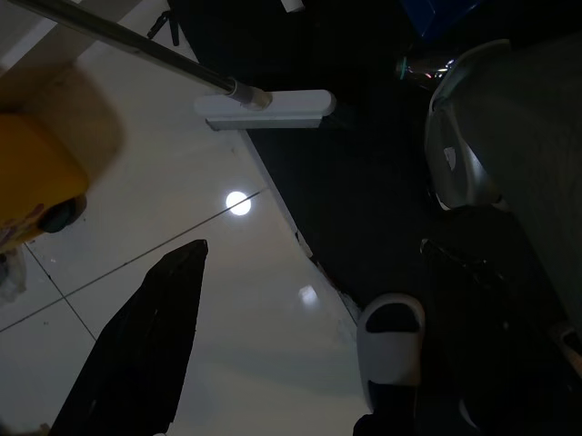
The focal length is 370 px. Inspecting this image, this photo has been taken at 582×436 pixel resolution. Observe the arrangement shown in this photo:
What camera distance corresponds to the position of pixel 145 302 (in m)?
0.078

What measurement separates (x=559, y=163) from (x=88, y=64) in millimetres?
760

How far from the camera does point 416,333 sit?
2.073 feet

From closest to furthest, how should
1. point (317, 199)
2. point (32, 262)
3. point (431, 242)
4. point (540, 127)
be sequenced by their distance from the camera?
1. point (431, 242)
2. point (540, 127)
3. point (317, 199)
4. point (32, 262)

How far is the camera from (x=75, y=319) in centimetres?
79.8

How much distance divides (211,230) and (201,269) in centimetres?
59.8

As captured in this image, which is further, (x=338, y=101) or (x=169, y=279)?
(x=338, y=101)

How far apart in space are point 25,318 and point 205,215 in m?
0.519

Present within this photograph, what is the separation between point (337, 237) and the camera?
0.643m

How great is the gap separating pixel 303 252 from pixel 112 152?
406 millimetres

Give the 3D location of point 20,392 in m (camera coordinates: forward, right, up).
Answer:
(0.879, -0.656, -0.420)

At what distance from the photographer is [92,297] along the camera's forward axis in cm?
77.6

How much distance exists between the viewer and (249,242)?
2.220ft

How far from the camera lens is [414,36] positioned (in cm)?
56.1

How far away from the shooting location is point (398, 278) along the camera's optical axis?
63.6cm

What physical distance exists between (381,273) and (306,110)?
307mm

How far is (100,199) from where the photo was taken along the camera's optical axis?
2.366ft

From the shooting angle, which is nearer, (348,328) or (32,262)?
(348,328)

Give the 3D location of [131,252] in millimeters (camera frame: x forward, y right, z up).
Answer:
(732, -325, -70)

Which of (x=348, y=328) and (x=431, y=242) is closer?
(x=431, y=242)

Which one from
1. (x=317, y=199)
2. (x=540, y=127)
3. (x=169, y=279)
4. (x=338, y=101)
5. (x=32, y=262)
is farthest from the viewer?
(x=32, y=262)

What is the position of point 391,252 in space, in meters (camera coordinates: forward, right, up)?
(0.630, 0.163, -0.060)

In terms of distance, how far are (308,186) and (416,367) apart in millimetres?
353
